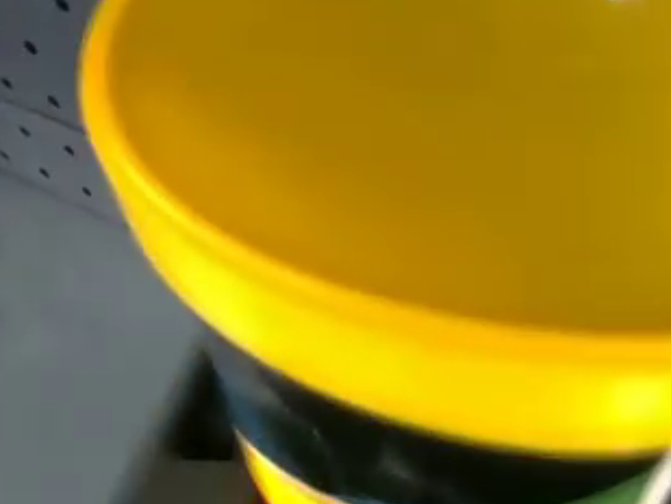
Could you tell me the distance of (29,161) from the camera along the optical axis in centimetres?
34.3

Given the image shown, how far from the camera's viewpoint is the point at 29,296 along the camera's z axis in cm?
30.7

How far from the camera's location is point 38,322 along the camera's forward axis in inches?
11.74

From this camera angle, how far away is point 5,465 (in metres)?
0.256

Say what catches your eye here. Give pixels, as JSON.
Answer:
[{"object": "portrait chip can", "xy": [504, 166]}]

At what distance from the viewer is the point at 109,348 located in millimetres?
290

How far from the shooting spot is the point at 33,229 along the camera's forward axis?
0.333m

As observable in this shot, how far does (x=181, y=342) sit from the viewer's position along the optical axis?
293mm

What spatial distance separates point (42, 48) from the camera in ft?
0.973
